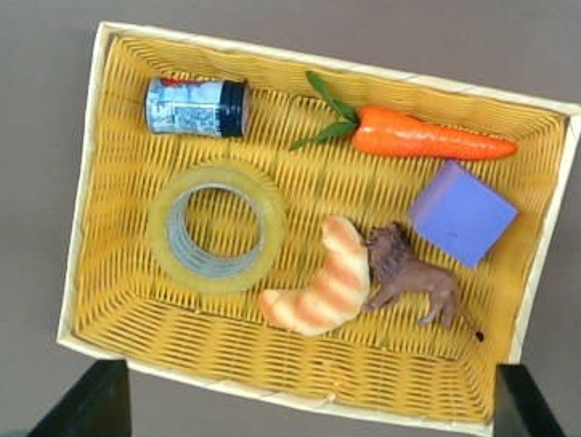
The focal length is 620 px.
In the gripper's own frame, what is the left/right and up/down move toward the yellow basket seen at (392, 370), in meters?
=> 0.044 meters to the right / 0.179 meters down
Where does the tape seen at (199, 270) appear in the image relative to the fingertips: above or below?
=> above
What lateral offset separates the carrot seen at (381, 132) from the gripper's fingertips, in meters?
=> 0.033 meters to the right
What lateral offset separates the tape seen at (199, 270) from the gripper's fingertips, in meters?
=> 0.121 meters to the left
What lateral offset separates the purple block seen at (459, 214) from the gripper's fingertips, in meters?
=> 0.094 meters to the right
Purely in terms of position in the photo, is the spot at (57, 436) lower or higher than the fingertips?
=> lower
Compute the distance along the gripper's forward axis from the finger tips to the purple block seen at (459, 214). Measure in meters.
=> 0.330 meters
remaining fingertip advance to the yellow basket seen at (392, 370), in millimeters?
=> 370 millimeters
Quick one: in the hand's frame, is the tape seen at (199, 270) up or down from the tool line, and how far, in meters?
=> 0.083 meters down
